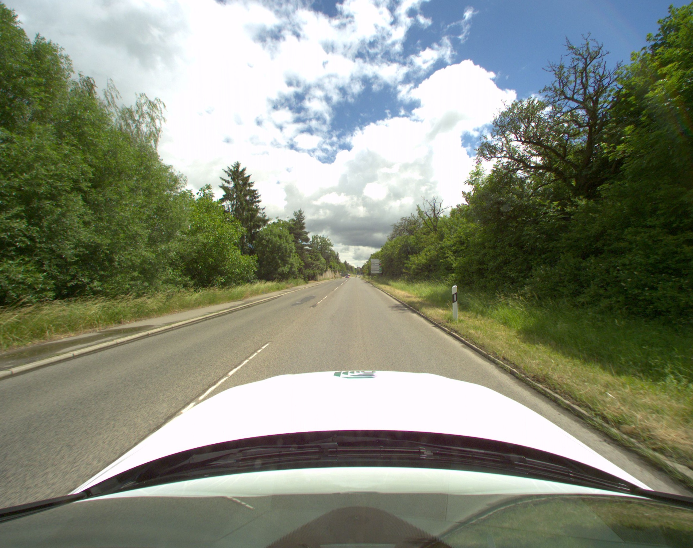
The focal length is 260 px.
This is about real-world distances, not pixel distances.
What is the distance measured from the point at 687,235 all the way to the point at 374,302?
418 inches

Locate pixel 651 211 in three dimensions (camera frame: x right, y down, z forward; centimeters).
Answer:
(731, -146, 631)

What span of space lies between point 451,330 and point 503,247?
6.96 metres

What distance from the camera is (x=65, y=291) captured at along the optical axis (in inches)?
359

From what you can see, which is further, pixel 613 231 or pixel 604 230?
pixel 604 230

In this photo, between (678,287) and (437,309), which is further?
(437,309)

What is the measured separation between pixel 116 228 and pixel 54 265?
2.36m

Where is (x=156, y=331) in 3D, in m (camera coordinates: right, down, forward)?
(-6.07, 1.81, 8.08)

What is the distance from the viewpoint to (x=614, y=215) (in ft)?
22.2

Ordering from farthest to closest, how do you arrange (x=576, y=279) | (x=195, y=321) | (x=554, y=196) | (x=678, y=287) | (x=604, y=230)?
(x=554, y=196) → (x=195, y=321) → (x=576, y=279) → (x=604, y=230) → (x=678, y=287)

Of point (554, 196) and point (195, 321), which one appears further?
point (554, 196)

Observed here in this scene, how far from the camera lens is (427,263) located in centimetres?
2559

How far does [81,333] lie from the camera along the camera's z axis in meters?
7.84

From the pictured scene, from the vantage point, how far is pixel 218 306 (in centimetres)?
1454

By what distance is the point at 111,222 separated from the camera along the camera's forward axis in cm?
938

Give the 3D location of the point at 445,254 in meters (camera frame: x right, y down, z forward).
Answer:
(7.63, -1.41, 20.95)

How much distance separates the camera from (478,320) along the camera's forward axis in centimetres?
814

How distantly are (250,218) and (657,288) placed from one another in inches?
1305

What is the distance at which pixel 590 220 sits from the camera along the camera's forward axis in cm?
788

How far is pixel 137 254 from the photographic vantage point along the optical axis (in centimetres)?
1011

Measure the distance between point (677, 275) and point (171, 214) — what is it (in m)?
16.6

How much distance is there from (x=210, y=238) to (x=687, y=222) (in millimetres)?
19319

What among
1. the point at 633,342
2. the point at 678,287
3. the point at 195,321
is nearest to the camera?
the point at 633,342
